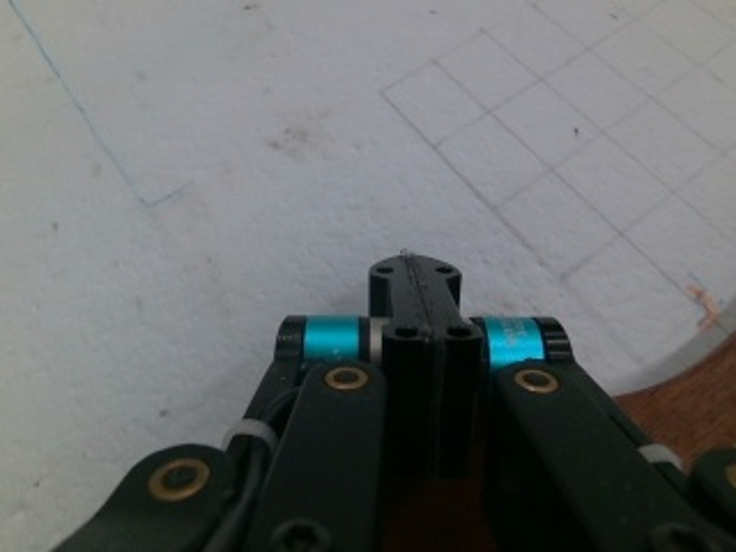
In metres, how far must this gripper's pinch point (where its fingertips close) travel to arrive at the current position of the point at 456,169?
0.042

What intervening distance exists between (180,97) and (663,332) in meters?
0.140

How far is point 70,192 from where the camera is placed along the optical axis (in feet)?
0.428

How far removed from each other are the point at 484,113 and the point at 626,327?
67 millimetres

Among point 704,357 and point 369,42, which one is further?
point 369,42

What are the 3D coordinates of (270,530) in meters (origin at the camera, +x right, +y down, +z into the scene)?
(-0.009, 0.024, 0.046)

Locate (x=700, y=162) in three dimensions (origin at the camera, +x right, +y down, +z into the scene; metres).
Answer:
(0.087, -0.030, 0.131)

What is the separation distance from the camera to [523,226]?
4.89 inches

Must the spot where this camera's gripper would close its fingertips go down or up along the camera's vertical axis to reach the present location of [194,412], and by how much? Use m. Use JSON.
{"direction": "down", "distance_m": 0.022}

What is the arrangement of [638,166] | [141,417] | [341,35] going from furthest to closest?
[341,35]
[638,166]
[141,417]

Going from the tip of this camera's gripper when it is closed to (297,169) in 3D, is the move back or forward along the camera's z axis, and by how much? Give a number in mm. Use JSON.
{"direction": "forward", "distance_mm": 18}

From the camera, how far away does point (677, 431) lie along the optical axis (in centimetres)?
8.7

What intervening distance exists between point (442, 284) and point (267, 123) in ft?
0.256

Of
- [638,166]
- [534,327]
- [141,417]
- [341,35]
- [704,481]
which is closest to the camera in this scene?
[704,481]

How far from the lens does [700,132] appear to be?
13.5cm

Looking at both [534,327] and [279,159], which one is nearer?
[534,327]

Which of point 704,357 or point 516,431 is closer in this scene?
point 516,431

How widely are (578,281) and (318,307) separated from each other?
0.201 feet

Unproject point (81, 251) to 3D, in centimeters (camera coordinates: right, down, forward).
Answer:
(-7.1, -0.6, 12.3)

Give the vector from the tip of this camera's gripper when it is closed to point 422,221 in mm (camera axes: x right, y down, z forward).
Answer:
(5, -21, 11)

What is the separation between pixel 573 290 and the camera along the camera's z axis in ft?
0.384

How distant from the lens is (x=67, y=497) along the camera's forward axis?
0.100 metres

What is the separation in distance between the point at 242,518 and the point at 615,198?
0.116m

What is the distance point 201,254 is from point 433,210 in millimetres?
59

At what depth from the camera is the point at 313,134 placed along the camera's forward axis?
0.137 m

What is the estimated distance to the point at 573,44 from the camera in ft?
0.489

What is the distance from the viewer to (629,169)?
13.1 centimetres
